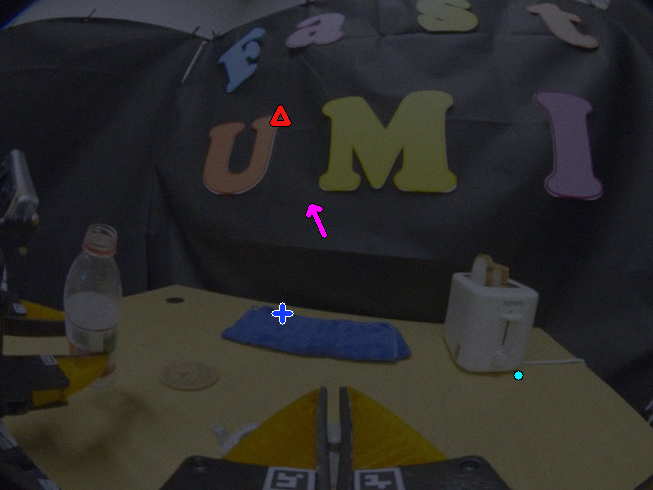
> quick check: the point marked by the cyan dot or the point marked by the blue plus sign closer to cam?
point marked by the cyan dot
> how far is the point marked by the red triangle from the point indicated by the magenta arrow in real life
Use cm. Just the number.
42.6
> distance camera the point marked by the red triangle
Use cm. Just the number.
97.8
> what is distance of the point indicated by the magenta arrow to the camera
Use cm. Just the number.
87.6
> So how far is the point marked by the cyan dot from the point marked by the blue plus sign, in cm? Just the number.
52.9
